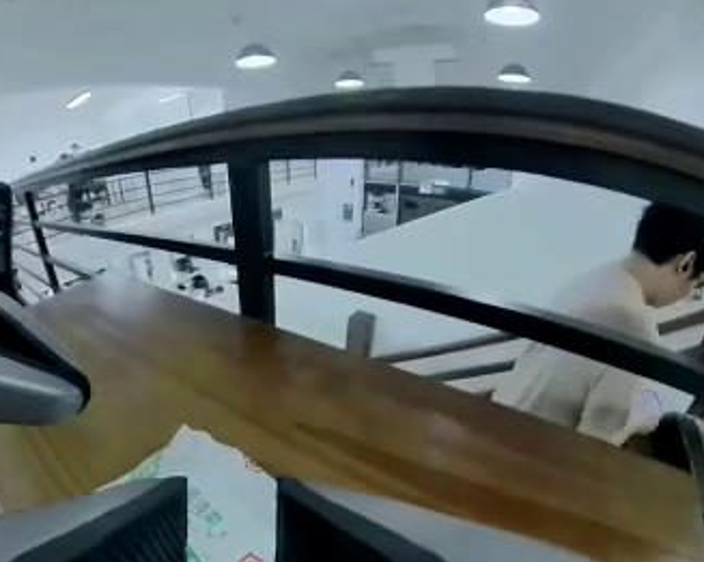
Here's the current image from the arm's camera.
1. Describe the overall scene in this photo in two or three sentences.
The view looks past a brown surface and a dark railing into a bright, open, white-walled interior with hanging lamps. A dark-haired person in a pale top is on the right, beyond the railing. A printed white paper or wrapper lies near the gripper's dark jaws at the bottom.
2. At what distance from the camera does the surface at x=526, y=431 appear? I need it in metres. Number only.
0.301
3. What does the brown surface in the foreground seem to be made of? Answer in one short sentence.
It seems to be made of wood.
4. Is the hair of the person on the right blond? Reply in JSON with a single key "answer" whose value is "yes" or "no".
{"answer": "no"}
